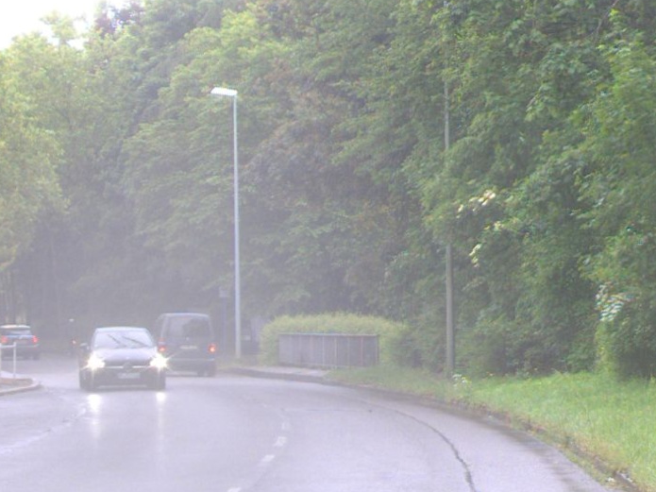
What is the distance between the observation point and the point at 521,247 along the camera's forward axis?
66.4 metres

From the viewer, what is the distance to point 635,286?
5036cm

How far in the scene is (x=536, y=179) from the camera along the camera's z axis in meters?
62.8

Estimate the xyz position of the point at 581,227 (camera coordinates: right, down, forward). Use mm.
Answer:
(4730, -347, 60114)

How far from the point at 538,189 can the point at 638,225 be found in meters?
11.7

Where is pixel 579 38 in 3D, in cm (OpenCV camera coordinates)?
(496, -408, 6391)

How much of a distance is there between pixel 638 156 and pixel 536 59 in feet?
24.2

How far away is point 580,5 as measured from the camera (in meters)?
55.4

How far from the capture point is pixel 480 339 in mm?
66229

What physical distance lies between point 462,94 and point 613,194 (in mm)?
16673

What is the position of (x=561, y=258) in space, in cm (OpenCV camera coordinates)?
(438, 23, 6072)

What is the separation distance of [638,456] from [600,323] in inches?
1134

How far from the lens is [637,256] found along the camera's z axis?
50.0 m

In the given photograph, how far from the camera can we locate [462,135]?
67.0 metres

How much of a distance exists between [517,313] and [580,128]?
17.2 ft

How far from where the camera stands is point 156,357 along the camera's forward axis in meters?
73.8

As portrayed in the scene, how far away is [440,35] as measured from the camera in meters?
68.3
